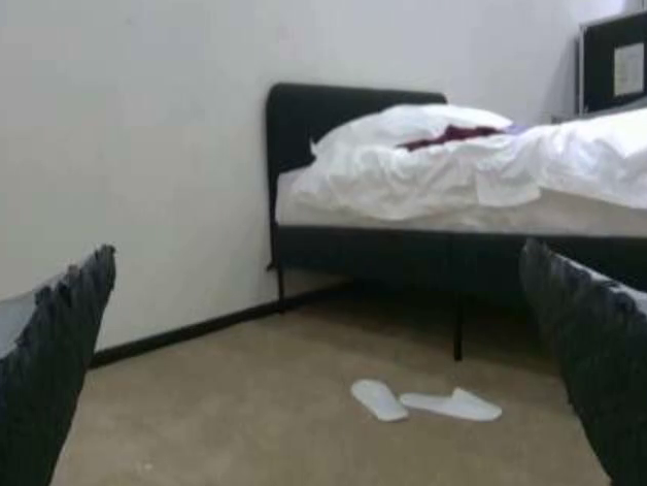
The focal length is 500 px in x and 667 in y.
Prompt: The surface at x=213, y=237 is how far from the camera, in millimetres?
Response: Estimated at 2247 millimetres.

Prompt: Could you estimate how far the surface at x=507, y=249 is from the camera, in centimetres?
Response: 159.8 centimetres.

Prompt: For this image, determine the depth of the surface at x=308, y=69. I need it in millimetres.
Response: The depth is 2599 millimetres.

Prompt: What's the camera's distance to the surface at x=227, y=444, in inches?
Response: Looks like 51.0 inches.

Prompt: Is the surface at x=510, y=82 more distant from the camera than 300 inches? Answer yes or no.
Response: No

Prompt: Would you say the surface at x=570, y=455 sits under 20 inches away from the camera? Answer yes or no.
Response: No

